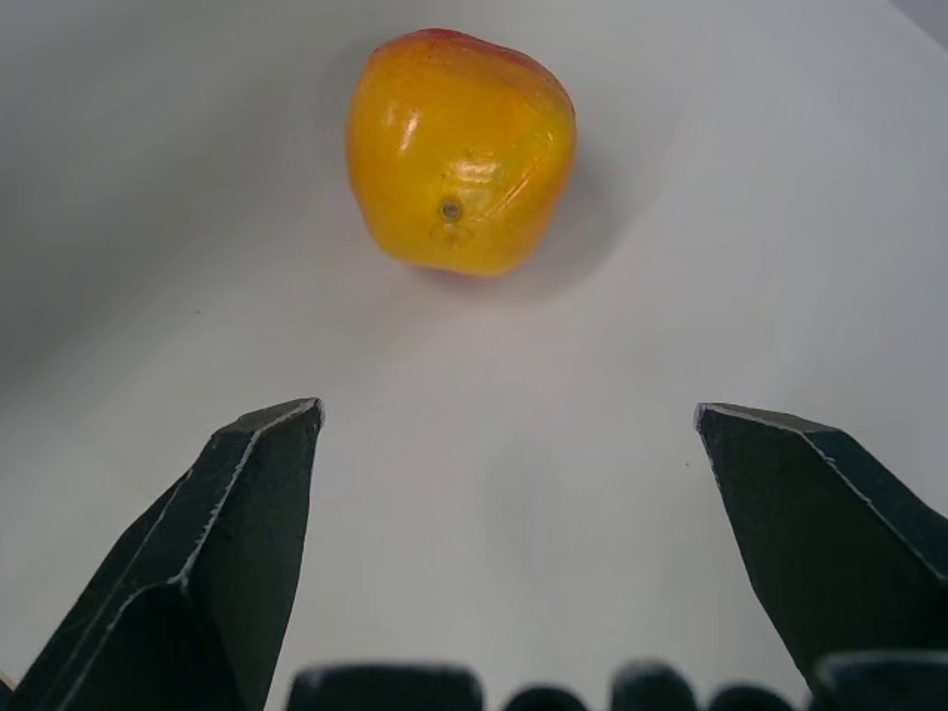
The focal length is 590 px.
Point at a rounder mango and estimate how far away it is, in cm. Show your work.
Pixel: (458, 150)
Edge pixels: (418, 264), (491, 44)
Span in the image = √((491 − 418)² + (264 − 44)²) = 232 px
Physical span ≈ 6.2 cm
Distance from the camera = focal length × physical span ÷ span in the image = 590 × 6.2 ÷ 232 = 15.8 cm
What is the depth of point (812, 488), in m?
0.07
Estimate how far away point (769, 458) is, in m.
0.08
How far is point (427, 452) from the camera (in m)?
0.19
